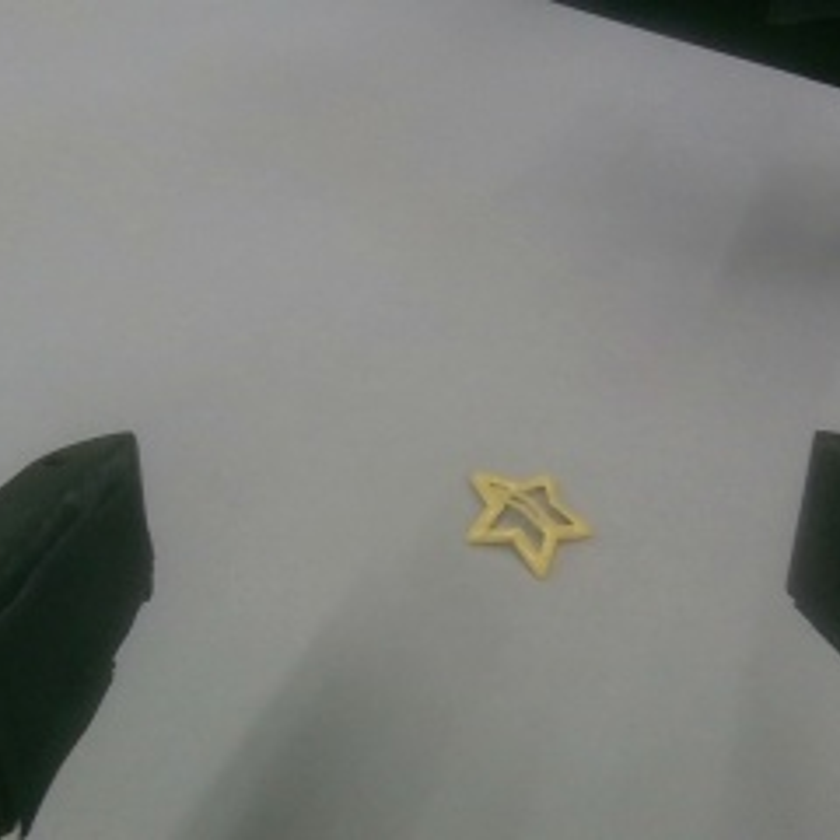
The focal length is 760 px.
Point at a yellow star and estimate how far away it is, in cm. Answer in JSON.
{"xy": [523, 498], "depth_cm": 18.9}
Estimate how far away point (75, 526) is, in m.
0.07
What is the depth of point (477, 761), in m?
0.14
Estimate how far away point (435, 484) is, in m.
0.19
